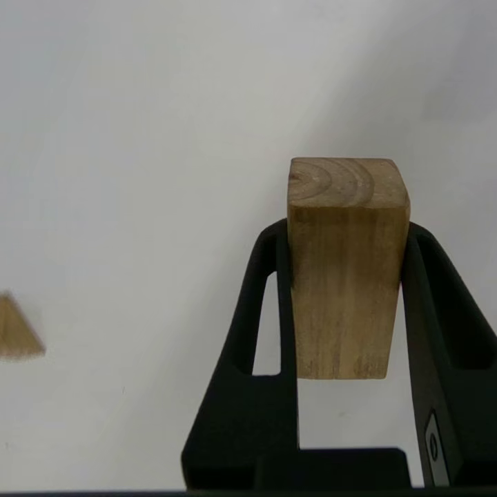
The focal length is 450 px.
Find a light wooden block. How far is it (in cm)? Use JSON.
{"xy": [347, 192], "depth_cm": 10.6}
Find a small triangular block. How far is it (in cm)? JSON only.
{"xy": [3, 337], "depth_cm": 28.9}
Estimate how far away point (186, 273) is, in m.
0.267
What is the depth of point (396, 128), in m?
0.225
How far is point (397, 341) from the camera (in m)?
0.275
